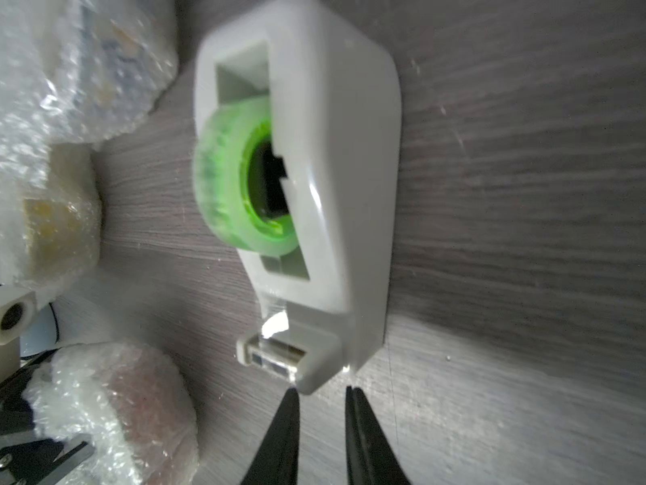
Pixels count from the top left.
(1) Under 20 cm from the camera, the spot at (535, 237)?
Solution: yes
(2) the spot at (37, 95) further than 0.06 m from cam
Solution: yes
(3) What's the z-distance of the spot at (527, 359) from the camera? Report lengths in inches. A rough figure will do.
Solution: I'd say 4 in.
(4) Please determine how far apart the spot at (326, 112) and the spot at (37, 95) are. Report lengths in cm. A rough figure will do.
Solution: About 14 cm.
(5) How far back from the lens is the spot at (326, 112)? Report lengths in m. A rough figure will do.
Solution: Depth: 0.07 m.
